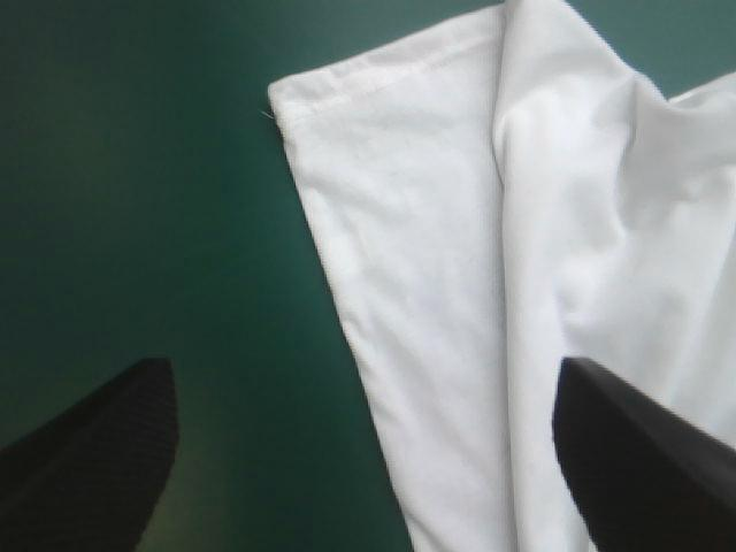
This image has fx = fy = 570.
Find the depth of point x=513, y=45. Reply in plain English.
Approximately 29.3 cm.
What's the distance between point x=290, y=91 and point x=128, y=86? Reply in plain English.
My estimate is 8.5 cm.
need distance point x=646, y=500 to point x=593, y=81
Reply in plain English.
About 24.6 cm.
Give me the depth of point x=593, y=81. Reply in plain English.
About 28.7 cm from the camera.
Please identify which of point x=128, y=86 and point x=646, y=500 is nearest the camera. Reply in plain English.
Point x=646, y=500, by the look of it.
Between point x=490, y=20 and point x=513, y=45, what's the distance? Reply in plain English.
It's about 1.8 cm.
